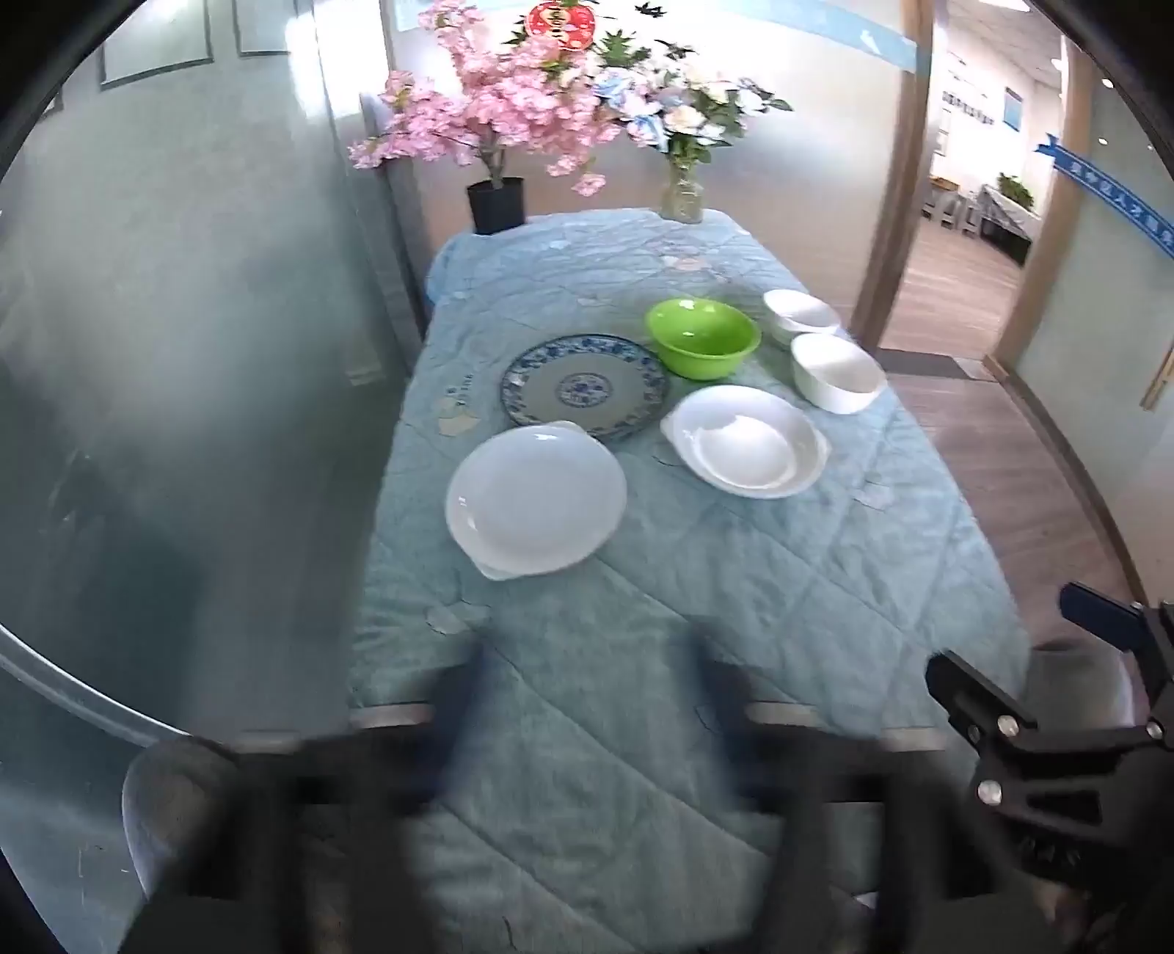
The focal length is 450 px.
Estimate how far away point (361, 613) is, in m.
0.321
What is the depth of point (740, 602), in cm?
31.4
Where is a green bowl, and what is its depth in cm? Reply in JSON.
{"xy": [703, 339], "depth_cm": 48.8}
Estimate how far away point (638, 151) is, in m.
0.776
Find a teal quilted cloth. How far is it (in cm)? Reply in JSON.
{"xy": [588, 823], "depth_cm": 22.8}
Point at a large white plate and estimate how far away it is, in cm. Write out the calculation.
Pixel: (540, 494)
Edge pixels: (449, 528), (621, 471)
Apparent size = sqrt((621 - 449)**2 + (528 - 471)**2) = 181 px
Real size ~ 14.8 cm
Depth = focal length * real size / apparent size = 450 * 14.8 / 181 = 36.8 cm
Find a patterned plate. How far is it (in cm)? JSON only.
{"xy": [601, 382], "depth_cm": 47.2}
